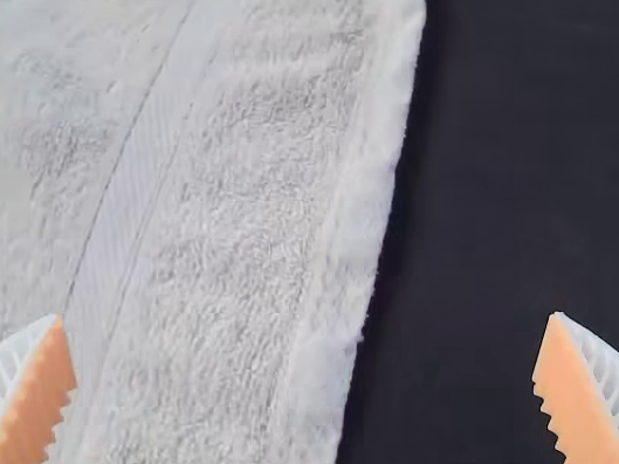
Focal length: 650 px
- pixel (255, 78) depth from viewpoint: 8.1 in
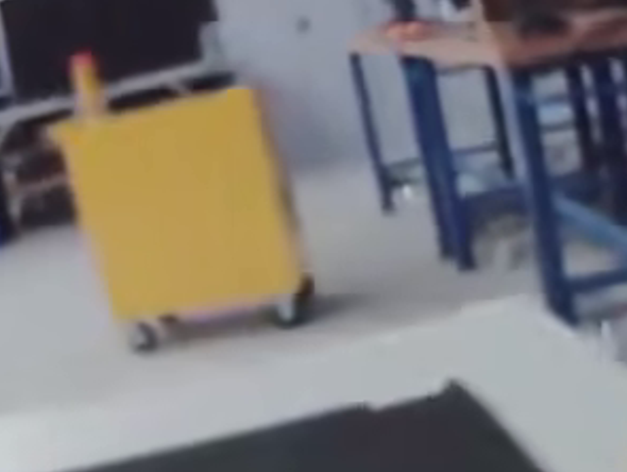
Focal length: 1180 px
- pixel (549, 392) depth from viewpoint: 35.0 in
